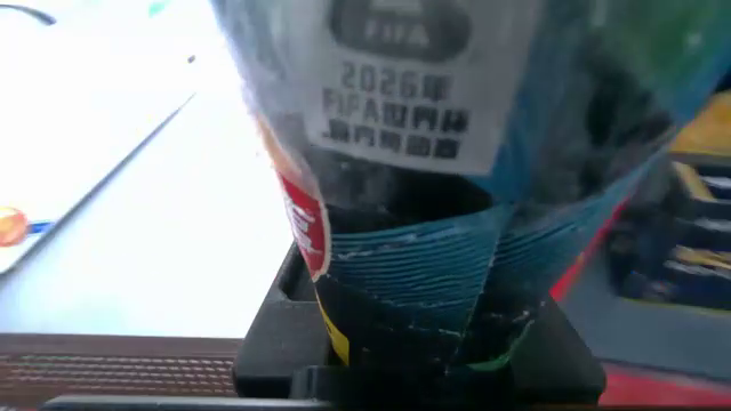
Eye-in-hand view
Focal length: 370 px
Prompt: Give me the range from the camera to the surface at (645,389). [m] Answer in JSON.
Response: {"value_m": 0.247}

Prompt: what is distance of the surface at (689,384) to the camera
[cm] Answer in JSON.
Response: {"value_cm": 24.0}

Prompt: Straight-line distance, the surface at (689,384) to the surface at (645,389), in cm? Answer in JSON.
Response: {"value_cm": 2.5}

